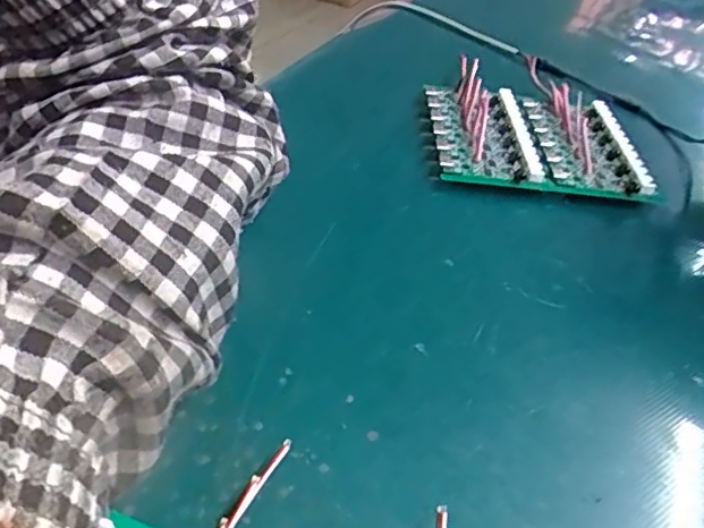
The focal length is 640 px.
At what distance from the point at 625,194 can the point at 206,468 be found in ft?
0.849

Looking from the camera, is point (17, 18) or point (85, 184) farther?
point (17, 18)

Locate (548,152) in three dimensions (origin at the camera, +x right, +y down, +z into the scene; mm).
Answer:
(112, -64, 365)

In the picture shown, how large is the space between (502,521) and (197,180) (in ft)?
0.476

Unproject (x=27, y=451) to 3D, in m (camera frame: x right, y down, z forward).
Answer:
(-0.066, 0.038, 0.131)

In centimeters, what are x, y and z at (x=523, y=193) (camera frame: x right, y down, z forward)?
(9.2, -3.8, 34.5)

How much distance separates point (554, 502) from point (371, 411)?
0.225ft

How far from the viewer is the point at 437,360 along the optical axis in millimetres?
254

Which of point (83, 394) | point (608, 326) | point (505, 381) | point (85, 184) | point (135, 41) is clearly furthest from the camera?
point (608, 326)

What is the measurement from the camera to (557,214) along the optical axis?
1.113 ft

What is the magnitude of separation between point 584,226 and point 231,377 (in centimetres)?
20.0

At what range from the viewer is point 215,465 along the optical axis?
209 mm

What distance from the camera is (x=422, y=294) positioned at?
28.3 centimetres

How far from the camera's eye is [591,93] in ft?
1.485

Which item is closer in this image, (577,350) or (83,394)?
(83,394)

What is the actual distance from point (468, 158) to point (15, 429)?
276mm

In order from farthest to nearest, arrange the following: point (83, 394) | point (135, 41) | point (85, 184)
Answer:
point (135, 41) > point (85, 184) > point (83, 394)

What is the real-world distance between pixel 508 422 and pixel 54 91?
0.668 feet

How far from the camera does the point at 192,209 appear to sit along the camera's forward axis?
0.191 meters

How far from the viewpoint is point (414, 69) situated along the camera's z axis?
1.474ft

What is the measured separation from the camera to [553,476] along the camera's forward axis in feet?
0.720

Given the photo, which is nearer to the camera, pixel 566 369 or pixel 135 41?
pixel 135 41

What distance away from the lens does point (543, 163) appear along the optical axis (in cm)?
35.4
